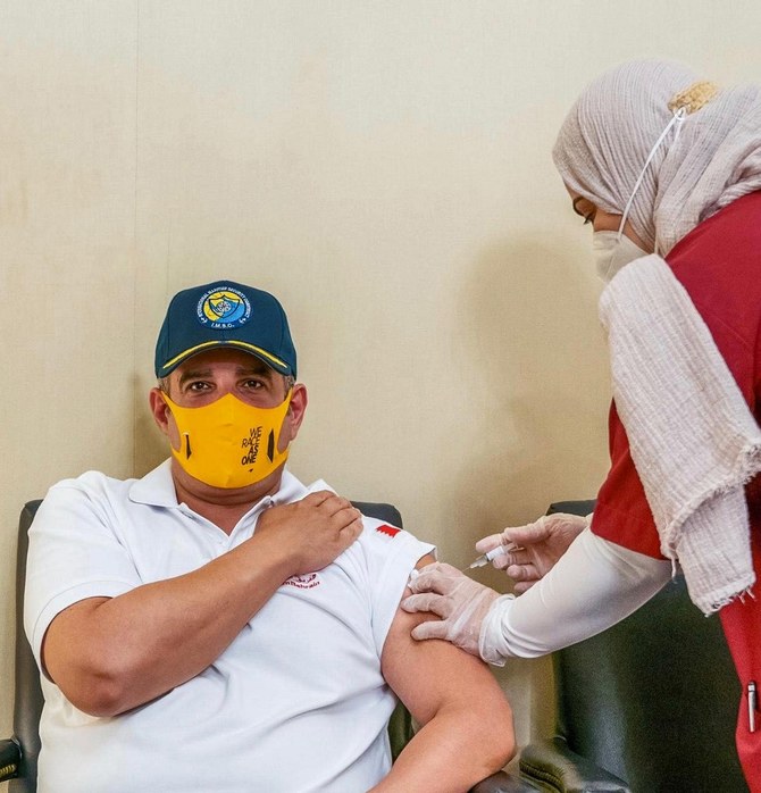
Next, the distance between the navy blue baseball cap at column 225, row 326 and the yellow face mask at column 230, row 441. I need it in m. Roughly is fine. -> Roughly 0.16 m.
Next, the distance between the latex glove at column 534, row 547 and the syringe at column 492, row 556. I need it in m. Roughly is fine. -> Roughly 0.06 m.
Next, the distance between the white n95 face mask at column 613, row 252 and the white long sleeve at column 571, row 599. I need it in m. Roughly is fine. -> Roughly 0.42 m.
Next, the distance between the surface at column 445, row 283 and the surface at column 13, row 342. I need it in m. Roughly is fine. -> Roughly 0.66 m.
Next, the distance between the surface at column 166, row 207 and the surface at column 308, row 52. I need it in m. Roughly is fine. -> Roughly 0.33 m.
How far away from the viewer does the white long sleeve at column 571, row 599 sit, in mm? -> Approximately 1638 mm.
